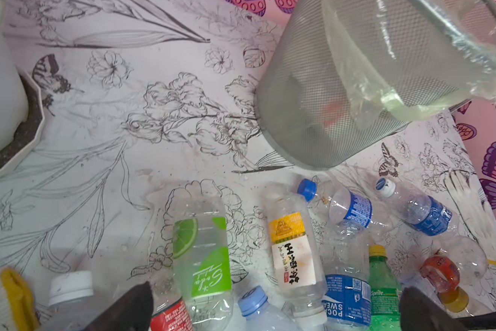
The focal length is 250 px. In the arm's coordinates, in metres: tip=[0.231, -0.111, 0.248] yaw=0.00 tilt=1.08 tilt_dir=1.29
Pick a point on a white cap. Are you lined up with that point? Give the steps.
White cap: pixel (71, 286)
Spot straight below the gripper: (190, 312)
Error right in the image ≈ -0.099 m
Error up in the image ≈ 0.018 m
Image right, in the arm's axes = (cos(yaw), sin(yaw)) = (cos(0.00), sin(0.00)) = (1.000, 0.000)
Image up, in the arm's axes = (-sin(yaw), cos(yaw)) = (0.000, 1.000)
Move = error right × image right + error up × image up = -0.099 × (1.000, 0.000) + 0.018 × (0.000, 1.000) = (-0.099, 0.018) m
Goal = tip + move = (0.231, -0.111) + (-0.099, 0.018) = (0.132, -0.093) m
Distance to move = √((-0.099)² + 0.018²) = 0.101 m
Lined up (within 0.02 m)? 0.101 ≥ 0.02, so no
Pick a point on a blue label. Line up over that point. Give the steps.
Blue label: pixel (347, 305)
Spot straight below the gripper: (190, 312)
Error right in the image ≈ 0.187 m
Error up in the image ≈ 0.008 m
Image right, in the arm's axes = (cos(yaw), sin(yaw)) = (cos(0.00), sin(0.00)) = (1.000, 0.000)
Image up, in the arm's axes = (-sin(yaw), cos(yaw)) = (0.000, 1.000)
Move = error right × image right + error up × image up = 0.187 × (1.000, 0.000) + 0.008 × (0.000, 1.000) = (0.187, 0.008) m
Goal = tip + move = (0.231, -0.111) + (0.187, 0.008) = (0.418, -0.103) m
Distance to move = √(0.187² + 0.008²) = 0.187 m
Already lined up (within 0.02 m)? 0.187 ≥ 0.02, so no
